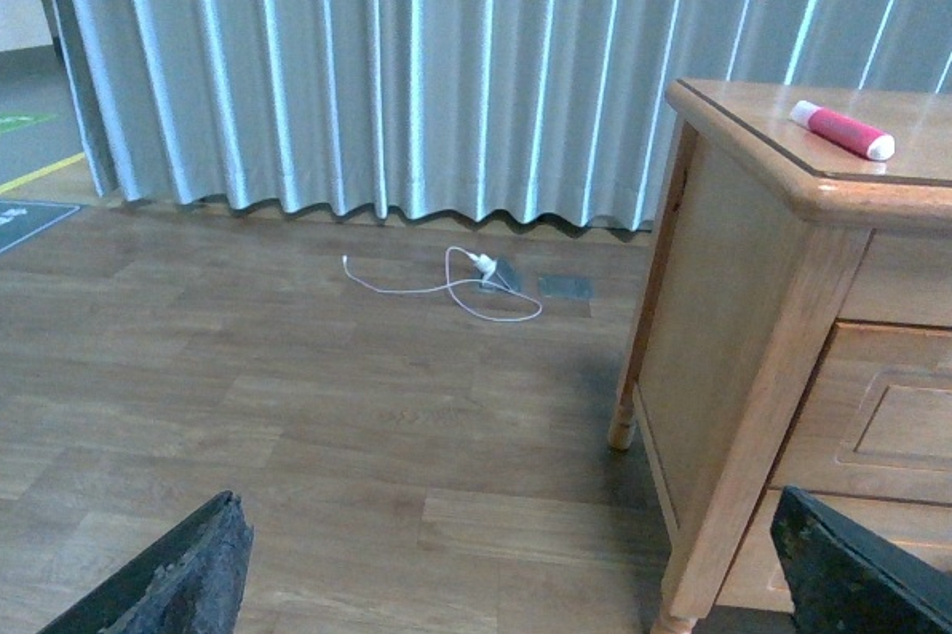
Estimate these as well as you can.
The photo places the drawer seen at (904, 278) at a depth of four hundred ten millimetres.
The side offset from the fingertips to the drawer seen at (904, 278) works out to two hundred ninety-two millimetres right.
